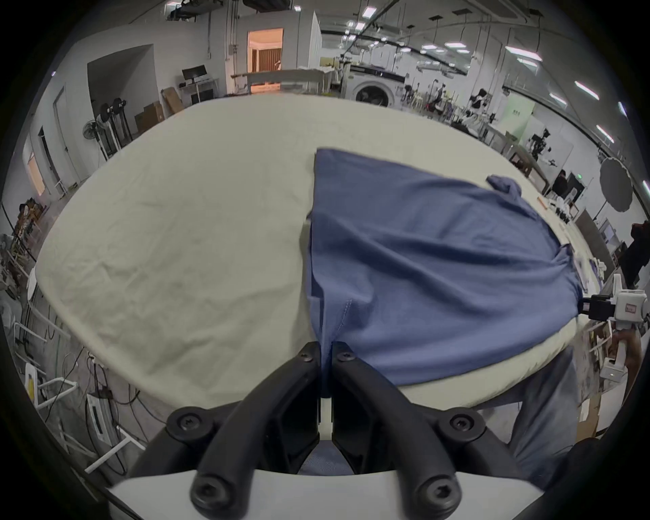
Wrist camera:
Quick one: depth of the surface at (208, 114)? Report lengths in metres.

0.483 m.

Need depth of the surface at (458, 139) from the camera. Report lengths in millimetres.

618 mm.

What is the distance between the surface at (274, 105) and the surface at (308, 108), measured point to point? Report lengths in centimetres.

13.9 cm.

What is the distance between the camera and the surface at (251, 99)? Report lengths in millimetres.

653 mm.

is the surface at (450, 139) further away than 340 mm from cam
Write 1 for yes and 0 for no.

1

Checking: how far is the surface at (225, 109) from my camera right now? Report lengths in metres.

0.521 m.

